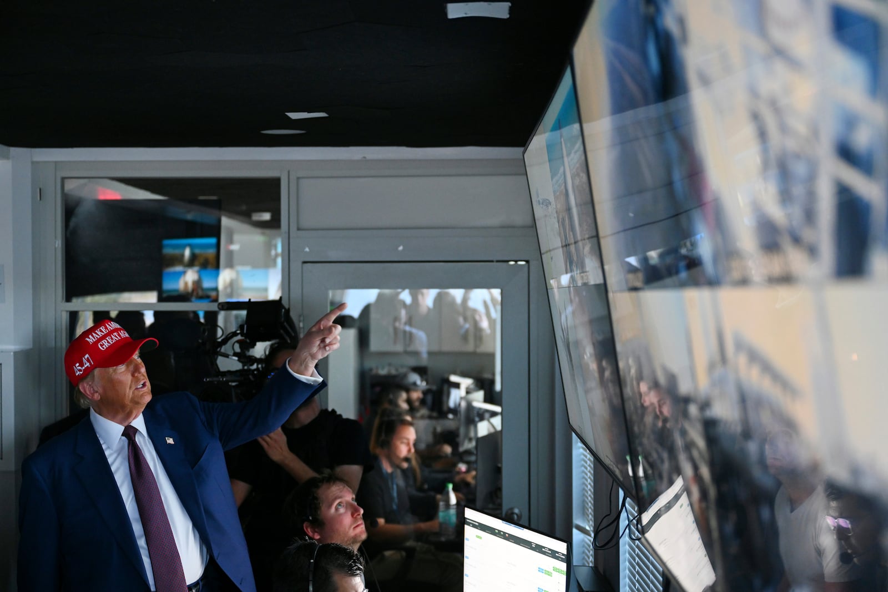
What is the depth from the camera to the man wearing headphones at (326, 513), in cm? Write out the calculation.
Opposite edges: (285, 510), (363, 510)
Physical span parallel to the image plane ≈ 26.6 cm
Span in the image = 363 − 285 = 78 px
Focal length ≈ 700 px
Depth = focal length × physical span / span in the image = 700 × 26.6 / 78 = 238.7 cm
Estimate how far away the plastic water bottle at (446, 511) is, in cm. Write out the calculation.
Opposite edges: (447, 482), (447, 539)
Physical span parallel to the image plane ≈ 27.5 cm
Span in the image = 539 − 482 = 57 px
Depth = focal length × physical span / span in the image = 700 × 27.5 / 57 = 337.7 cm
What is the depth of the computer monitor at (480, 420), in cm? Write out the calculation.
Opposite edges: (473, 396), (473, 452)
Physical span parallel to the image plane ≈ 26.8 cm
Span in the image = 452 − 396 = 56 px
Depth = focal length × physical span / span in the image = 700 × 26.8 / 56 = 335.0 cm
